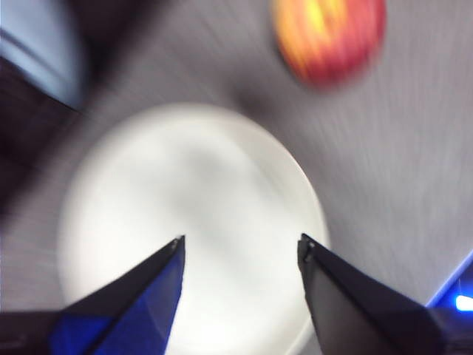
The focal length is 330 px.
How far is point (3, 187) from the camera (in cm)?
31.7
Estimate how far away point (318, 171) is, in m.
0.26
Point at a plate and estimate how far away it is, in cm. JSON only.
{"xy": [193, 222], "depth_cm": 27.7}
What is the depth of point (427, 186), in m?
0.24
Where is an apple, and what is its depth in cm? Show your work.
Position in the image: (329, 34)
Opposite edges: (278, 44), (380, 44)
Span in pixels = 380 - 278 = 102 px
Real span ≈ 6.4 cm
Depth = focal length * real span / span in pixels = 330 * 6.4 / 102 = 20.7 cm
